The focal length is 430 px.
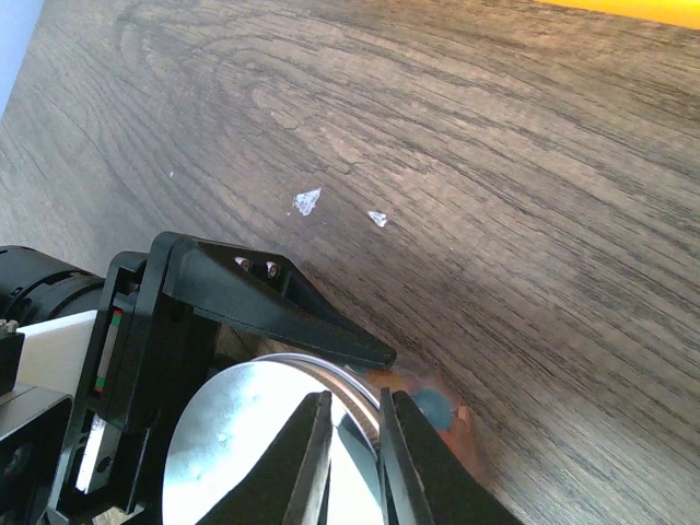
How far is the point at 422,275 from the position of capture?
0.546ft

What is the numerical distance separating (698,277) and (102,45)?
449 millimetres

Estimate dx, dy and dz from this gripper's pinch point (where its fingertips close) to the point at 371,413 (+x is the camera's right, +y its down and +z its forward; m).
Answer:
(0.004, 0.001, 0.005)

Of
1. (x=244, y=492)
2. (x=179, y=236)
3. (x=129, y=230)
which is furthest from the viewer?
(x=129, y=230)

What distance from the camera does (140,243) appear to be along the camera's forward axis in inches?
11.41

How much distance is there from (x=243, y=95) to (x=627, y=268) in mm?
212

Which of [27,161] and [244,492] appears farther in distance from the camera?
[27,161]

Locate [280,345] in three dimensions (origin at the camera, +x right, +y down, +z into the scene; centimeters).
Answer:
(-3.2, 3.9, 20.4)

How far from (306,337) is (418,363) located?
4.8 centimetres

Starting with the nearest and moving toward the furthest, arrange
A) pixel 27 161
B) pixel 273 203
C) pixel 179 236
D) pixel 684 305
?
1. pixel 684 305
2. pixel 179 236
3. pixel 273 203
4. pixel 27 161

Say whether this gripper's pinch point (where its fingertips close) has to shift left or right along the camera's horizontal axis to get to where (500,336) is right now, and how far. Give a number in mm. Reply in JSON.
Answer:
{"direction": "right", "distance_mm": 51}

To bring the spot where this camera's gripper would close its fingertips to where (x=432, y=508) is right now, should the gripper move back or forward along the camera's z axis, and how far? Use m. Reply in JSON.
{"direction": "back", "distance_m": 0.043}

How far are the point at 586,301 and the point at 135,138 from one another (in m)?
0.312

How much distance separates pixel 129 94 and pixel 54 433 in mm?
290

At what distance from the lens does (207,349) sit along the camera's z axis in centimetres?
18.0

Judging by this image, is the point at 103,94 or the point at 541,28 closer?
the point at 541,28

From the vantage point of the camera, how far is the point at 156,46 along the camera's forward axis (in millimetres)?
314

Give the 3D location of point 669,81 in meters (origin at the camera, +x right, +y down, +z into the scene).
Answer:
(0.098, -0.055, 0.128)

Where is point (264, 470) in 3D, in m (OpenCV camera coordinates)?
(-0.012, 0.030, 0.061)

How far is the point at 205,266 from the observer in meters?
0.140

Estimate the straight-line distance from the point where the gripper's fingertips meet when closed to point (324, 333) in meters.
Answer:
0.047

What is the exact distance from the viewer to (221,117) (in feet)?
0.839

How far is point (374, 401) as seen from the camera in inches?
4.13

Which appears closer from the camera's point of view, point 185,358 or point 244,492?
point 244,492

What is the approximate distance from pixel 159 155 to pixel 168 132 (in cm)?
1.7

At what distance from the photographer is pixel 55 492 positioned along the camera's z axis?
15.0 cm

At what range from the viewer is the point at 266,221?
221 mm
